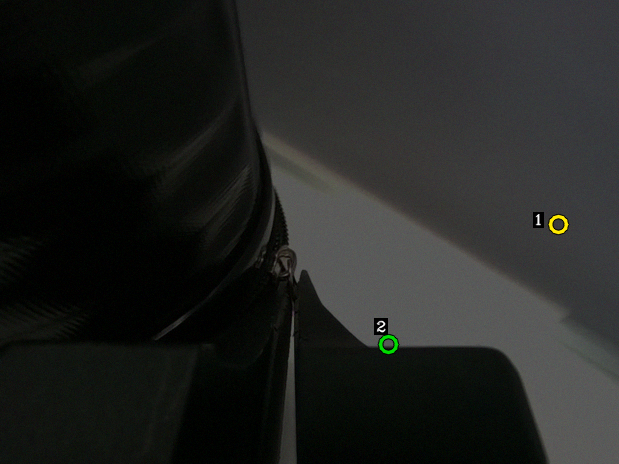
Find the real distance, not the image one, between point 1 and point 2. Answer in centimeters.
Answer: 11.6 cm
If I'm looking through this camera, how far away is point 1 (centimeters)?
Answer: 20.7 cm
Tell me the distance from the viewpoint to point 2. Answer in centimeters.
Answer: 22.1 cm
